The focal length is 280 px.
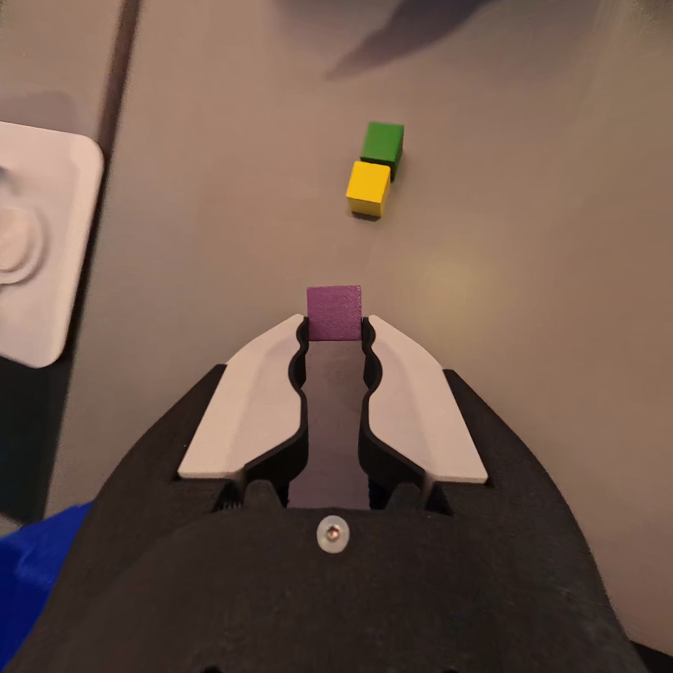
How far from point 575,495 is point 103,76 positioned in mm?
527

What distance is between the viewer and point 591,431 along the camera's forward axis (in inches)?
7.58

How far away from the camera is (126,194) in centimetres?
26.2

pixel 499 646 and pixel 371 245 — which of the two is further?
pixel 371 245

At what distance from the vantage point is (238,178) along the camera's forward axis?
0.241 m

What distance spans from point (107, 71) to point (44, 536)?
1.263 ft

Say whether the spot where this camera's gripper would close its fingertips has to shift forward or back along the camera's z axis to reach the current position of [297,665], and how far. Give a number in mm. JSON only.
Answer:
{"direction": "back", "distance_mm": 108}

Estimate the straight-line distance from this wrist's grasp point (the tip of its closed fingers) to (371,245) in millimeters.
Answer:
102

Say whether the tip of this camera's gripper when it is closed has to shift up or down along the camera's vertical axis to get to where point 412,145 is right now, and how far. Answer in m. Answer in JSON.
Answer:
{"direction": "up", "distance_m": 0.137}

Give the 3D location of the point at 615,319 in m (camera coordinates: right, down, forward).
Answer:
(0.187, -0.011, 0.189)

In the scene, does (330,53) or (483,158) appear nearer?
(483,158)

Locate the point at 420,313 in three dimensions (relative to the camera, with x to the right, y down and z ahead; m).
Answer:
(0.064, -0.018, 0.214)

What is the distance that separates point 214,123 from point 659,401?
1.293 ft

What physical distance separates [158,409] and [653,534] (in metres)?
0.382

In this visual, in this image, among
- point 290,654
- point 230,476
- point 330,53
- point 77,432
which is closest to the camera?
point 290,654

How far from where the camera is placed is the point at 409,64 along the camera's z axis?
214 millimetres

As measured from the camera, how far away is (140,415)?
260 mm

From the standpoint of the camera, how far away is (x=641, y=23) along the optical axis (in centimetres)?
18.5

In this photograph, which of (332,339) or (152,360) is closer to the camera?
(332,339)

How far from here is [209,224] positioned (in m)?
0.246

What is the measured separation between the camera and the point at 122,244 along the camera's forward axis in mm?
263

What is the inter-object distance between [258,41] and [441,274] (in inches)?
9.79

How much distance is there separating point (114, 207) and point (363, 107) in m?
0.240

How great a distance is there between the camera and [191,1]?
9.76 inches

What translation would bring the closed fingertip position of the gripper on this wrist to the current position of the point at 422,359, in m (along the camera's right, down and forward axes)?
(0.031, 0.016, -0.045)

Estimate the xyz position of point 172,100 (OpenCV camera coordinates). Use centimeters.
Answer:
(-14.7, -21.1, 25.2)

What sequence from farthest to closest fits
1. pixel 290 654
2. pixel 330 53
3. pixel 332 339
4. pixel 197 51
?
pixel 197 51, pixel 330 53, pixel 332 339, pixel 290 654
